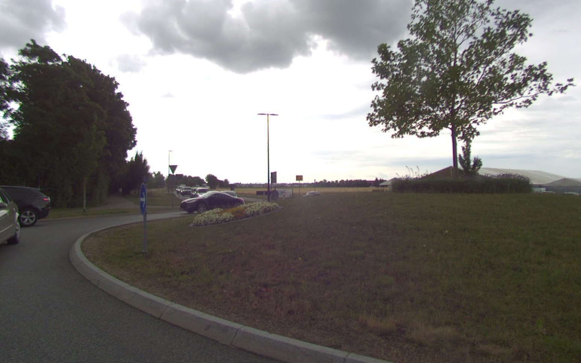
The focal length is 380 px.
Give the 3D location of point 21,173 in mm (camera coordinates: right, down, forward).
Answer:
(-19017, -555, 25669)

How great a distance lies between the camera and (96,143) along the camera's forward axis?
23.9 meters

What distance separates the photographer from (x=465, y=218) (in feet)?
23.1

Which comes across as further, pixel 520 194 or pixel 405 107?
pixel 405 107

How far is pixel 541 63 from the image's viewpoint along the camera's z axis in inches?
433

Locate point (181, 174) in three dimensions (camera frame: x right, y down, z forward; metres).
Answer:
(-12.05, -0.74, 41.06)

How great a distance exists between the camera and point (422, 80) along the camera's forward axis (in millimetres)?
12447

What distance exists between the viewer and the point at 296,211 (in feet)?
30.4

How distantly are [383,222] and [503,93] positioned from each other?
25.1ft

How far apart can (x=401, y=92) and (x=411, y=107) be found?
28.3 inches

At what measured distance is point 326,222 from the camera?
765cm

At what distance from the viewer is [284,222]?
8.03m

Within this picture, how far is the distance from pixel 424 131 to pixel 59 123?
2689 centimetres

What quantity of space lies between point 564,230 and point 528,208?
1.72m

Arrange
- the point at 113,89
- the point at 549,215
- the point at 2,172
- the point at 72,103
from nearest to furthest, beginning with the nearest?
1. the point at 549,215
2. the point at 2,172
3. the point at 72,103
4. the point at 113,89

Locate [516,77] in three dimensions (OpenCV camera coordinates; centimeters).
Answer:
(741, -334, 1269)

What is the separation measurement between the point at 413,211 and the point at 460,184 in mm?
4751

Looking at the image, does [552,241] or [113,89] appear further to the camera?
[113,89]

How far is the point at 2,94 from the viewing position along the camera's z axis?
29.6 m

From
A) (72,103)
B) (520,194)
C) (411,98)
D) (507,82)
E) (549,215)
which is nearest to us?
(549,215)

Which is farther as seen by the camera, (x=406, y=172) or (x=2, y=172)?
(x=2, y=172)

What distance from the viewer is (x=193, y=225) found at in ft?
31.0

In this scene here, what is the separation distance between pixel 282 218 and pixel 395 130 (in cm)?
836
